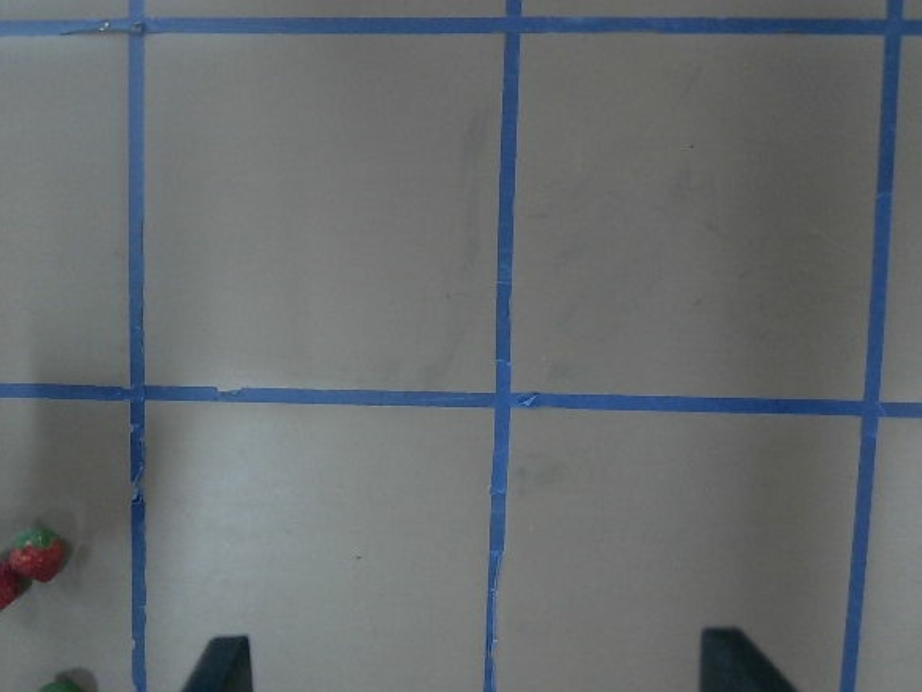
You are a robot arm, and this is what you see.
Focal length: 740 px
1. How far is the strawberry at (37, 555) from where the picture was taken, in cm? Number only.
48
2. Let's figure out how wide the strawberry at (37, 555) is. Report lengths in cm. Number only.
3
